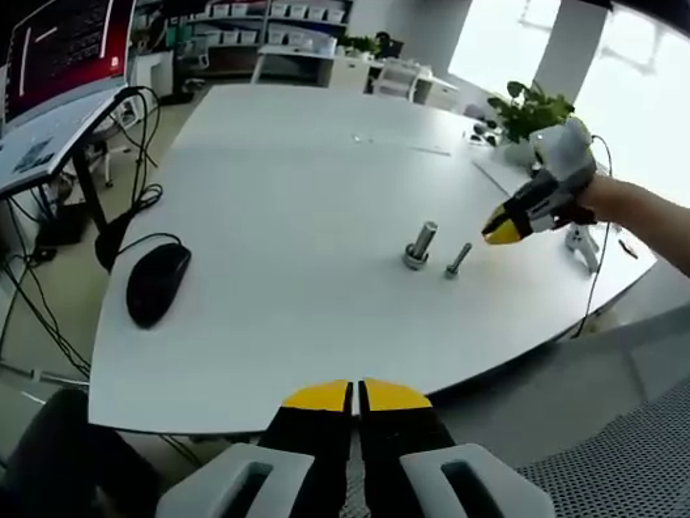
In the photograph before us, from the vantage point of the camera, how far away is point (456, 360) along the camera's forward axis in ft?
0.956

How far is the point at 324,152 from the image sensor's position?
58.0 cm

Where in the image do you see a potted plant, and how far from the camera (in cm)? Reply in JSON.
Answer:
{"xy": [540, 115], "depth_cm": 75.1}

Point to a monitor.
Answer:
(75, 39)

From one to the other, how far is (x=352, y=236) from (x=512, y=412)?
33.1 cm

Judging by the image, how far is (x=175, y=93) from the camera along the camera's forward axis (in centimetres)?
309.8

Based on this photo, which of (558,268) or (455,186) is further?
(455,186)

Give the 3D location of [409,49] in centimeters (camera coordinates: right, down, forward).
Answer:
(118.3, -386.7, 392.9)

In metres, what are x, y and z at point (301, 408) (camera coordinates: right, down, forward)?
(-0.015, 0.051, 0.084)

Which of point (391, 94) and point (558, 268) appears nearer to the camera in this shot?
point (558, 268)

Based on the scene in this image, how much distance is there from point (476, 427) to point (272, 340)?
0.244m

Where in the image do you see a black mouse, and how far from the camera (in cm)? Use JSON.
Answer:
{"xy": [158, 280], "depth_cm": 25.3}

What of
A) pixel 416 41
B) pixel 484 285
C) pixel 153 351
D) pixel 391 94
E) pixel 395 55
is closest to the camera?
pixel 153 351

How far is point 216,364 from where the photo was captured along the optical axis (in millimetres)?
239

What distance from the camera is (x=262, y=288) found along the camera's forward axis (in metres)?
0.312

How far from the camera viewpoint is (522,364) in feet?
1.020

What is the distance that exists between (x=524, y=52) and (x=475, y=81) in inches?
42.52

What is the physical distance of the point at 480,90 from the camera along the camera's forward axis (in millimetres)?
3516

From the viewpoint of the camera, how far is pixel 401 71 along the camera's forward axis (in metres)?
2.649

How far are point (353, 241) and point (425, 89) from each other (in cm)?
335.7
